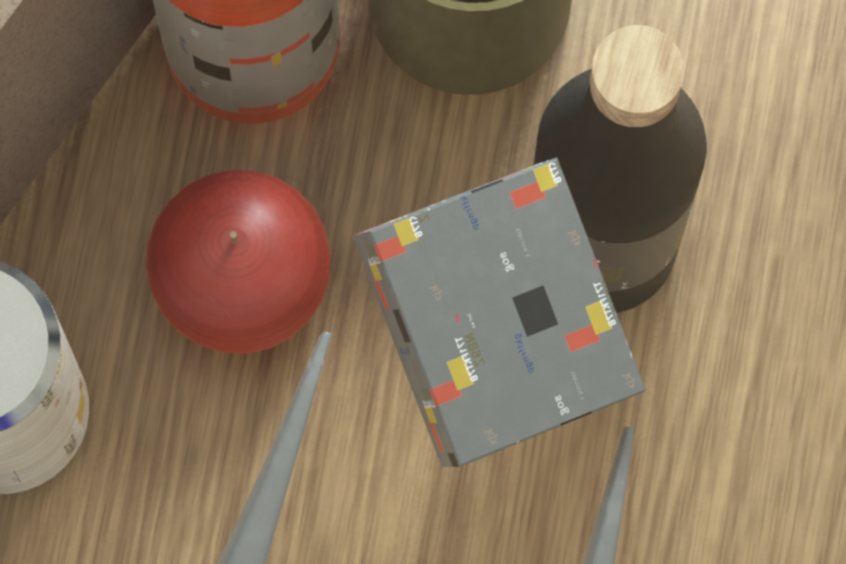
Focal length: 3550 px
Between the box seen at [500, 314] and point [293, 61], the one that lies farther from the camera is point [293, 61].
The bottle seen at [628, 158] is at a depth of 1.2 m.
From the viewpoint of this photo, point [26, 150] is 1.4 m away.
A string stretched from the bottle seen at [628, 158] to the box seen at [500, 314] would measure 0.1 m.
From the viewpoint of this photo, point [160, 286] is 1.3 m away.
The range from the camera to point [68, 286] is 1.4 m.
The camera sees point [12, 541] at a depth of 1.4 m.
